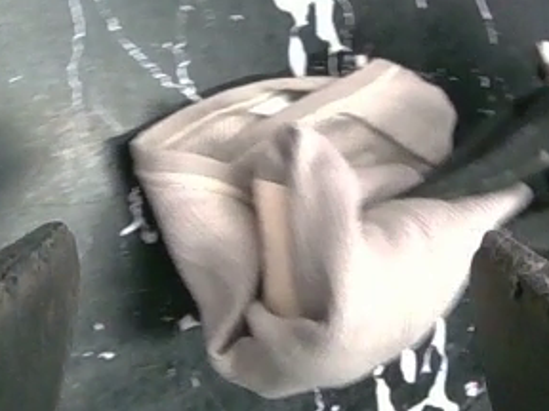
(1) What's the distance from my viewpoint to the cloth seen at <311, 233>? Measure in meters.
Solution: 0.197 m.
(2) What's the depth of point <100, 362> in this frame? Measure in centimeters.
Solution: 21.7 cm.
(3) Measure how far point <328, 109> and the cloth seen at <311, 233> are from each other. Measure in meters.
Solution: 0.042 m.
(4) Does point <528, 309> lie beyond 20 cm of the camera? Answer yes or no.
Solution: No.
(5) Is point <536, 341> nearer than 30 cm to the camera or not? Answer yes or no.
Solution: Yes.
